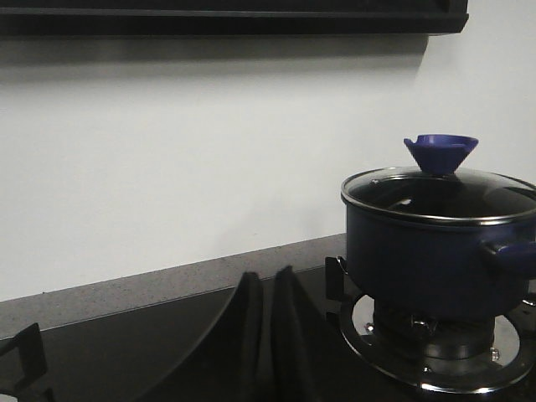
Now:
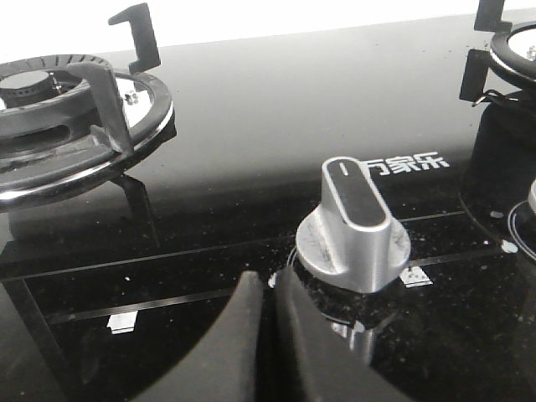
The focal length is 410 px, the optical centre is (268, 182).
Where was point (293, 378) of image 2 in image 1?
on the gripper
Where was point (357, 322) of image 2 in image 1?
out of view
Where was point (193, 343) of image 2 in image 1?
out of view
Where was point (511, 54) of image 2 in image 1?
[354, 331]
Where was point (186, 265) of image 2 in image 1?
out of view
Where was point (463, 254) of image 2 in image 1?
out of view
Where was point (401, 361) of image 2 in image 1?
out of view
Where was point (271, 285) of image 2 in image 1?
out of view
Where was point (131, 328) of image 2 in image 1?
out of view
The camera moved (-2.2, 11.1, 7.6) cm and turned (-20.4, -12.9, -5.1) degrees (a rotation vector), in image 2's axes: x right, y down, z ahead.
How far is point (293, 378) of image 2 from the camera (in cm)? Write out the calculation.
Match in image 1: it moves with the camera, so can't triangulate
Depth by eye ≈ 6.5 cm
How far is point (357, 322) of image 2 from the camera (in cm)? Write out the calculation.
Match in image 1: out of view, so can't triangulate
Depth by eye ≈ 14.7 cm
